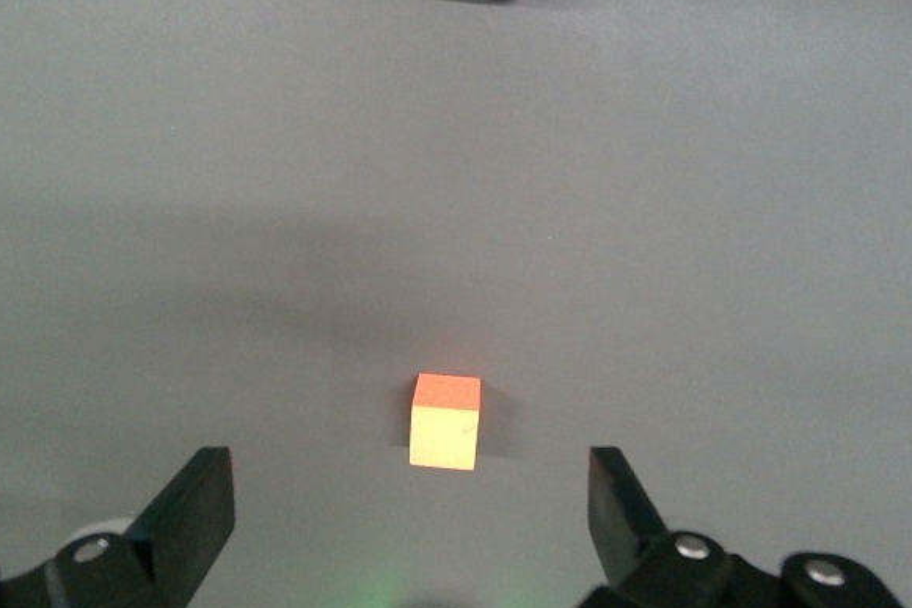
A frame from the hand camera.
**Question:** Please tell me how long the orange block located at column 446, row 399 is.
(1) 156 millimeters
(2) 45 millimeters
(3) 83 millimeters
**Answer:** 3

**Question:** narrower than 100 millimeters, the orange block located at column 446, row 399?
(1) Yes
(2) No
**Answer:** 1

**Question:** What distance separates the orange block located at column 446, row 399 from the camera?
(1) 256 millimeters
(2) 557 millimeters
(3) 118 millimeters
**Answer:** 2

